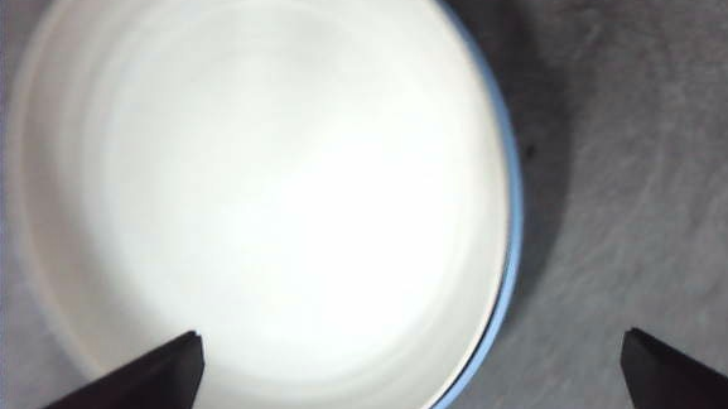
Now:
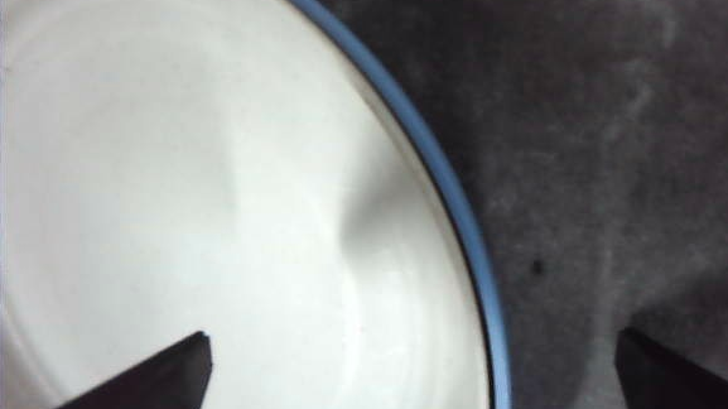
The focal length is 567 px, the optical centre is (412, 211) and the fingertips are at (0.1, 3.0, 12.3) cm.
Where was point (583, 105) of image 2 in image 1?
[559, 39]
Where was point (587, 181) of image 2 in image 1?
[562, 87]
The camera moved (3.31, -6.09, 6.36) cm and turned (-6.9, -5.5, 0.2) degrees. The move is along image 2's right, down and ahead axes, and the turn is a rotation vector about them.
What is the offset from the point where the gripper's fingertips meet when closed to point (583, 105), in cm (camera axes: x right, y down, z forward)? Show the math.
In image 1: (559, 39)
Lens distortion: small
Corrected for the turn = (559, 39) rotated by (6.9, 5.5, -0.2) degrees = (626, -46)
Parallax in y = -46 − 105 = -151 px
Pixels from centre = -46 − 211 = -257 px
Depth = (focal length × move down − pixels from centre × move ahead) / parallax = (567 × (-6.09) − (-257) × 6.36) / (-151) = (-3453.03 − (-1634.52)) / (-151) = -1818.51 / (-151) = 12.0 cm
Right of the camera = (x − centre x) × depth / focal length = (583 − 412) × 12.0 / 567 = 3.6 cm
Down from the camera = (y − centre y) × depth / focal length = (105 − 211) × 12.0 / 567 = -2.2 cm
Offset = (right, down, depth) − fingertips = (3.6, -2.2, 12.0) − (0.1, 3.0, 12.3) = (3.5, -5.2, -0.3) cm
Between the fingers? no
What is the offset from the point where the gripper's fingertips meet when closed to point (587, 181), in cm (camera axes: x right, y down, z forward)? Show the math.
In image 1: (562, 87)
Lens distortion: small
Corrected for the turn = (562, 87) rotated by (6.9, 5.5, -0.2) degrees = (628, 7)
Parallax in y = 7 − 181 = -174 px
Pixels from centre = 7 − 211 = -204 px
Depth = (focal length × move down − pixels from centre × move ahead) / parallax = (567 × (-6.09) − (-204) × 6.36) / (-174) = (-3453.03 − (-1297.44)) / (-174) = -2155.59 / (-174) = 12.4 cm
Right of the camera = (x − centre x) × depth / focal length = (587 − 412) × 12.4 / 567 = 3.8 cm
Down from the camera = (y − centre y) × depth / focal length = (181 − 211) × 12.4 / 567 = -0.7 cm
Offset = (right, down, depth) − fingertips = (3.8, -0.7, 12.4) − (0.1, 3.0, 12.3) = (3.7, -3.7, 0.1) cm
Between the fingers? no
